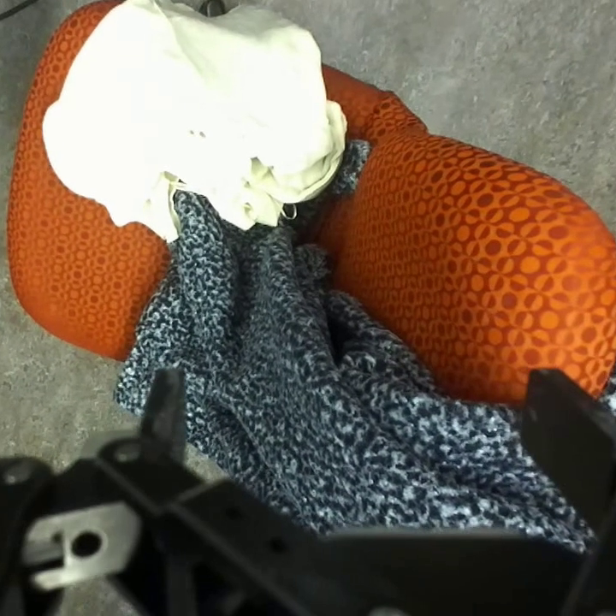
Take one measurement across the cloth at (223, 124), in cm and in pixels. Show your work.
Physical size ~ 38.0 cm
Opposite edges: (46, 111), (345, 133)
Size in the image = sqrt((345 - 46)**2 + (133 - 111)**2) = 300 px
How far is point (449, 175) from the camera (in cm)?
51.8
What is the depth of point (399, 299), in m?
0.612
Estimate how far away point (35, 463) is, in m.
0.111
